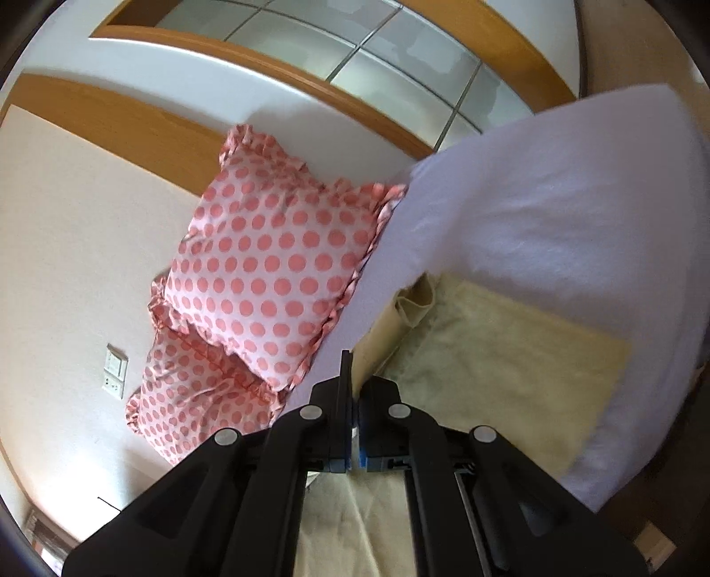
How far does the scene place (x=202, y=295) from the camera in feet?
1.531

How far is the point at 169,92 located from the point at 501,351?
2.989ft

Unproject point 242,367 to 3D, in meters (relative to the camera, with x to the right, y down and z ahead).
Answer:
(-0.284, 0.198, 0.625)

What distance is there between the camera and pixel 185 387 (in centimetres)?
54.3

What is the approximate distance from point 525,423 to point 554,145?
204 mm

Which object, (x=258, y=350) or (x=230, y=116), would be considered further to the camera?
(x=230, y=116)

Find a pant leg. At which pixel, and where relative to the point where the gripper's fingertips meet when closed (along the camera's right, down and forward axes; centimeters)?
[496,363], offset (7.9, 0.6, 0.7)

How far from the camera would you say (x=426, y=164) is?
0.419 m

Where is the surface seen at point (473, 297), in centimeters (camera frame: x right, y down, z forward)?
(8.3, 0.6, 17.8)

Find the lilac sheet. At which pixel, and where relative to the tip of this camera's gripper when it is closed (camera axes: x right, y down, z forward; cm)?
(554, 199), offset (13.4, -9.7, 1.2)

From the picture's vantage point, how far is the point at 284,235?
1.443 feet

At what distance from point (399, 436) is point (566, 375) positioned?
0.086m

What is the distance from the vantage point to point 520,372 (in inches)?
4.67

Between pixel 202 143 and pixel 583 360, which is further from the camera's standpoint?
pixel 202 143

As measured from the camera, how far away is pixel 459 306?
18.6cm

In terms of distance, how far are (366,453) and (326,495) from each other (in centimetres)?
20.2

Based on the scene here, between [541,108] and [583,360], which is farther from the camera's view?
[541,108]

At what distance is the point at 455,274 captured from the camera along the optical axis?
0.215 meters

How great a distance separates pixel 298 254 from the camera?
433 millimetres
